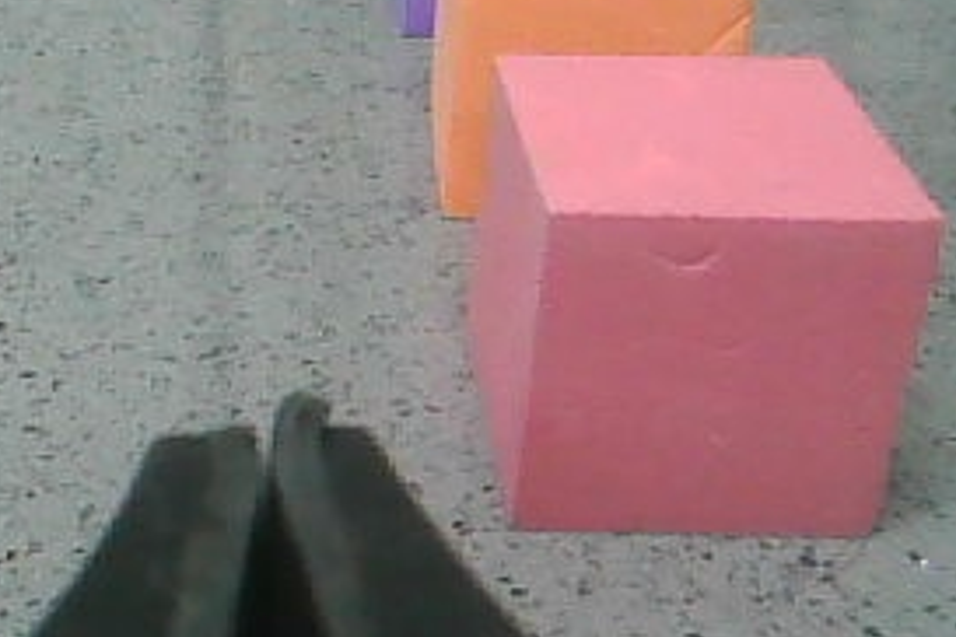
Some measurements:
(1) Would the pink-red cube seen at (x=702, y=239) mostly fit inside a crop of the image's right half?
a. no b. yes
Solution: b
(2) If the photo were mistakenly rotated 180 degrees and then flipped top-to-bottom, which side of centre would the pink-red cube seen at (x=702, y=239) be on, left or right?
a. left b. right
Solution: a
